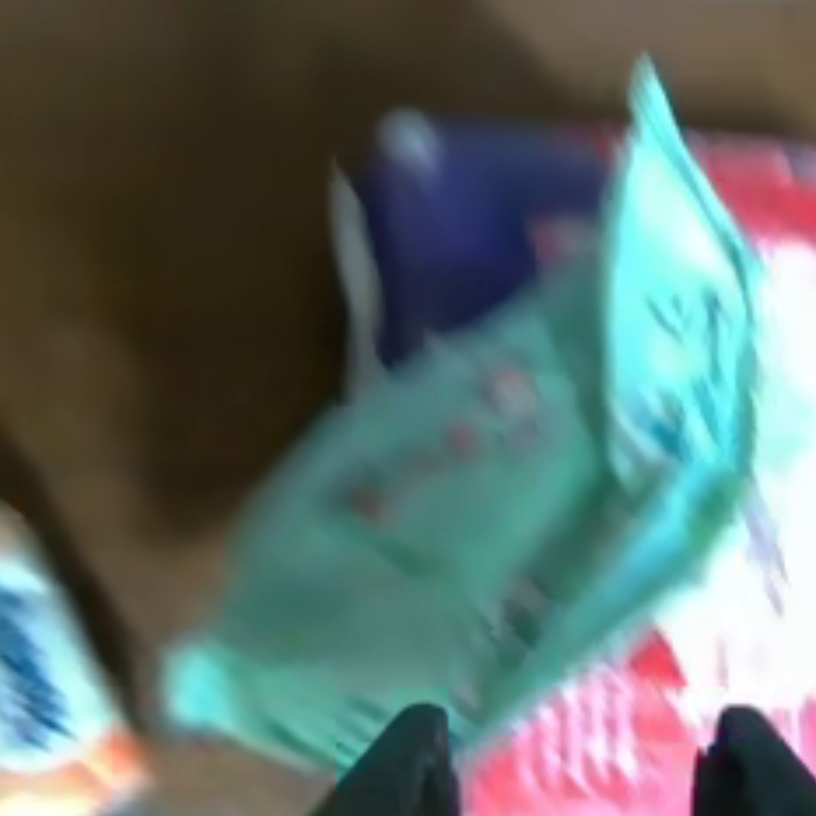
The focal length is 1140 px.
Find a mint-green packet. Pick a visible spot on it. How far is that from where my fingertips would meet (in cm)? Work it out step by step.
Where the fingertips would meet: at (556, 768), depth ~ 9.5 cm
Mint-green packet: at (478, 523), depth ~ 14.9 cm
Ahead = object depth - fingertip depth = 14.9 - 9.5 = 5.4 cm
Right of the fingertips ~ -1.1 cm
Down from the fingertips ~ -1.3 cm
Straight-line distance = sqrt(ahead**2 + right**2 + down**2) = sqrt(5.4**2 + (-1.1)**2 + (-1.3)**2) = 5.7 cm
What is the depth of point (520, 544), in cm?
14.7
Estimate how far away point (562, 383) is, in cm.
15.6
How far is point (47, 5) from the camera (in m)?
0.224
